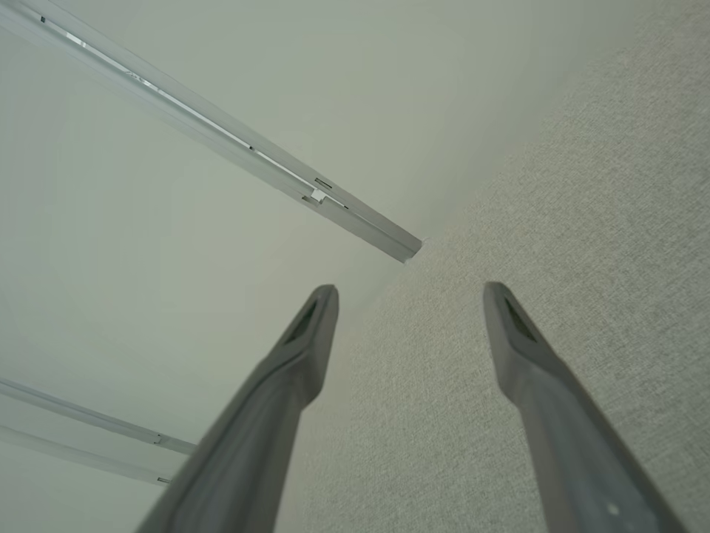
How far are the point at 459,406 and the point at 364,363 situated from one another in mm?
181

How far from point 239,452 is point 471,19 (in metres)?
0.69

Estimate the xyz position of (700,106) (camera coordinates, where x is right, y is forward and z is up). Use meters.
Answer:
(0.206, 0.191, 0.097)

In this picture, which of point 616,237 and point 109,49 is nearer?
point 616,237

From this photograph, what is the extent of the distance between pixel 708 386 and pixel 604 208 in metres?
0.12

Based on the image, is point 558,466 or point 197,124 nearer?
point 558,466

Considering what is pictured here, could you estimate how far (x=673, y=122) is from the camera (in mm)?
203

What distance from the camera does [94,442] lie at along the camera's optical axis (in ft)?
3.92

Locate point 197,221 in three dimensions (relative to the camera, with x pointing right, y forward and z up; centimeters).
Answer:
(-33.2, 81.2, 9.5)

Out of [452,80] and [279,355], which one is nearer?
[279,355]

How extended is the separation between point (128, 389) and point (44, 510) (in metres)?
0.41

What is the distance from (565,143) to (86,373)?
1302 millimetres

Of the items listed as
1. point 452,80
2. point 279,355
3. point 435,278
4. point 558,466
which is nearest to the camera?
point 558,466

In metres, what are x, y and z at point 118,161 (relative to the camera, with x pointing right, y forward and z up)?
(-0.456, 0.749, 0.204)

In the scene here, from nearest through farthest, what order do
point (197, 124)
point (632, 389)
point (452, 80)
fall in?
point (632, 389) → point (452, 80) → point (197, 124)

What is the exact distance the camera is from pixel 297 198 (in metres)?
0.77

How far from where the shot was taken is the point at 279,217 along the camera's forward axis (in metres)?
0.80

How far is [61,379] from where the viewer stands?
111.5 cm

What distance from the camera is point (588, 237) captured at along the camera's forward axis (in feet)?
0.72

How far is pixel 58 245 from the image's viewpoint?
86.0 cm

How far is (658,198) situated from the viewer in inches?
7.40

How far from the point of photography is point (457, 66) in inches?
23.78

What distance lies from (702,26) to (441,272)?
27.8cm
